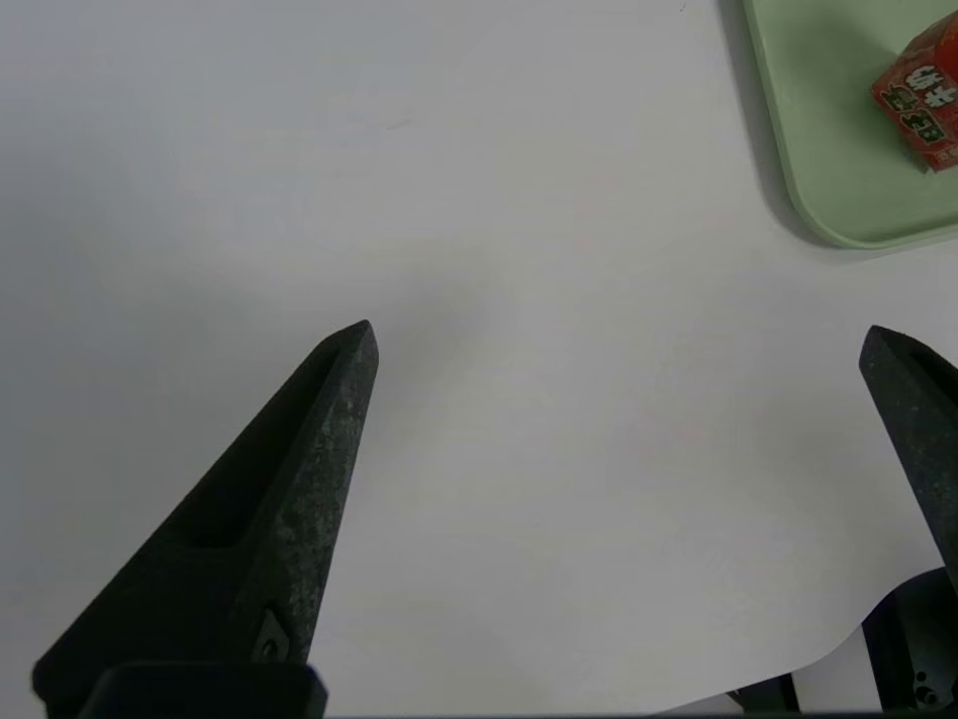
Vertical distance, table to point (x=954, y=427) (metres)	0.18
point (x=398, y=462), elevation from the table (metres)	0.00
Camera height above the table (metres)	0.26
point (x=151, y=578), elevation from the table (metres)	0.19
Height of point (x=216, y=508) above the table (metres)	0.18
